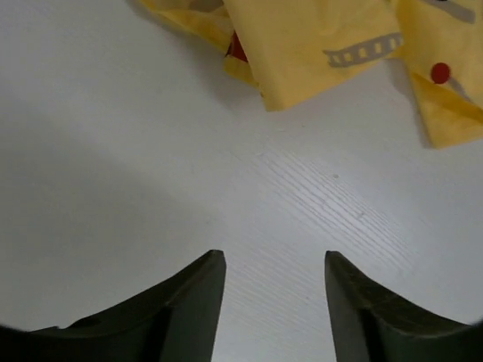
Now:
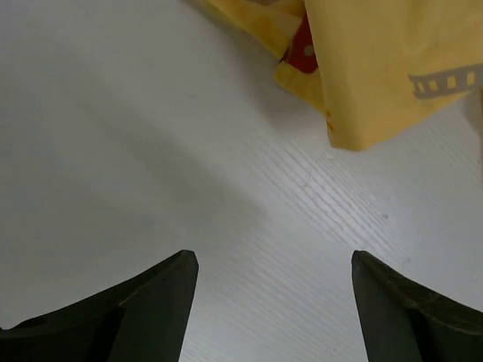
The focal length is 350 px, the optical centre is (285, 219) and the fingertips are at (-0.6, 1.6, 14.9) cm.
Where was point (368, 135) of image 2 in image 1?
[290, 98]
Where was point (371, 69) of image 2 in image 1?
[286, 48]
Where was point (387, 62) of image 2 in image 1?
[301, 42]
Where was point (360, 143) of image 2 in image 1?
[283, 103]
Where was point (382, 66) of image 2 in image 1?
[297, 45]
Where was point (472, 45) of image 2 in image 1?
[375, 22]
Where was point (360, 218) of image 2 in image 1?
[313, 178]
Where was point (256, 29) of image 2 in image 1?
[201, 31]
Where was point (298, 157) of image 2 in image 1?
[253, 133]
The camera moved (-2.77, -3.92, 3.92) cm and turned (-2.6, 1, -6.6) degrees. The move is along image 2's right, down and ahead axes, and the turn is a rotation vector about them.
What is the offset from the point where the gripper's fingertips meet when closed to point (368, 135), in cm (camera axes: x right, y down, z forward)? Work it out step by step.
In image 1: (290, 98)
Lens distortion: small
With the camera's turn undone = (290, 98) rotated by (2.6, -1, 6.6) degrees = (299, 81)
Disparity in x = 299 - 368 = -69 px
Pixels from centre = 299 - 285 = 14 px
Depth = (focal length * move right - pixels from centre * move ahead) / disparity = (350 * (-2.77) - 14 * 3.92) / (-69) = (-969.5 - 54.88) / (-69) = -1024.38 / (-69) = 14.8 cm
Right of the camera = (x - centre x) * depth / focal length = (368 - 285) * 14.8 / 350 = 3.5 cm
Down from the camera = (y - centre y) * depth / focal length = (135 - 219) * 14.8 / 350 = -3.6 cm
Offset = (right, down, depth) - fingertips = (3.5, -3.6, 14.8) - (-0.6, 1.6, 14.9) = (4.1, -5.2, -0.1) cm
If I closed now, would that point be between the fingertips? no
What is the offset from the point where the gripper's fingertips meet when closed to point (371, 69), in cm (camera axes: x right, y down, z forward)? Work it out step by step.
In image 1: (286, 48)
Lens distortion: small
With the camera's turn undone = (286, 48) rotated by (2.6, -1, 6.6) degrees = (301, 29)
Disparity in x = 301 - 371 = -70 px
Pixels from centre = 301 - 285 = 16 px
Depth = (focal length * move right - pixels from centre * move ahead) / disparity = (350 * (-2.77) - 16 * 3.92) / (-70) = (-969.5 - 62.72) / (-70) = -1032.22 / (-70) = 14.7 cm
Right of the camera = (x - centre x) * depth / focal length = (371 - 285) * 14.7 / 350 = 3.6 cm
Down from the camera = (y - centre y) * depth / focal length = (69 - 219) * 14.7 / 350 = -6.3 cm
Offset = (right, down, depth) - fingertips = (3.6, -6.3, 14.7) - (-0.6, 1.6, 14.9) = (4.2, -7.9, -0.2) cm
If I closed now, would that point be between the fingertips? no
